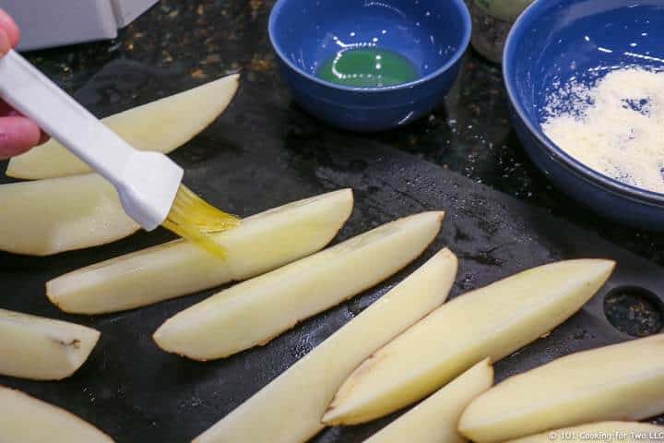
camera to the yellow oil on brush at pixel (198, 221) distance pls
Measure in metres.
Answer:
~0.341 metres
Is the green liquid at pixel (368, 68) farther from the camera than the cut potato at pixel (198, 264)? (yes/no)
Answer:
Yes
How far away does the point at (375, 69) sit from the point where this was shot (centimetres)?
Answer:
~42.0 centimetres
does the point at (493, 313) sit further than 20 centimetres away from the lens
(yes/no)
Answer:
Yes
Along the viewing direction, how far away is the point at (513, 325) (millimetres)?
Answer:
~324 millimetres
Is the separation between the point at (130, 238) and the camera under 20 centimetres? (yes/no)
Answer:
No
